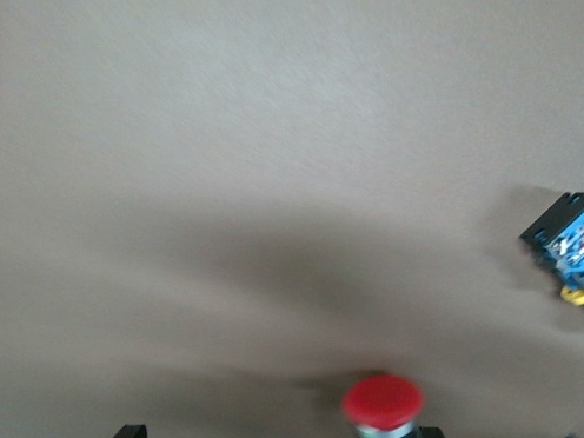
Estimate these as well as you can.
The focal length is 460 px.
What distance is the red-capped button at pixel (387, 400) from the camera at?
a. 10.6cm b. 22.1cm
b
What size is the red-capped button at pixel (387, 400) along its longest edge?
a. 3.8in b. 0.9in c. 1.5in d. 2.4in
c
